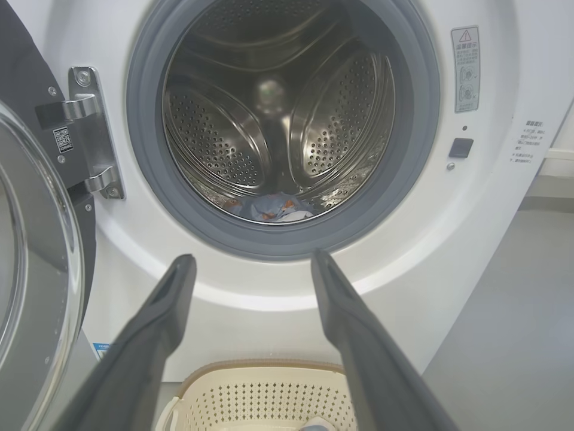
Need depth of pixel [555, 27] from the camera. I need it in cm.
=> 26.6 cm.
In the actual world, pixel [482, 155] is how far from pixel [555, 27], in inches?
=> 5.2 in.
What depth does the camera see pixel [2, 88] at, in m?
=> 0.172 m.
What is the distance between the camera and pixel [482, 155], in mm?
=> 342 mm.
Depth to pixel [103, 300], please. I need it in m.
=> 0.381 m.
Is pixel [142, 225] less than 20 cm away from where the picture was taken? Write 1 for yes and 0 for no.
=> 0
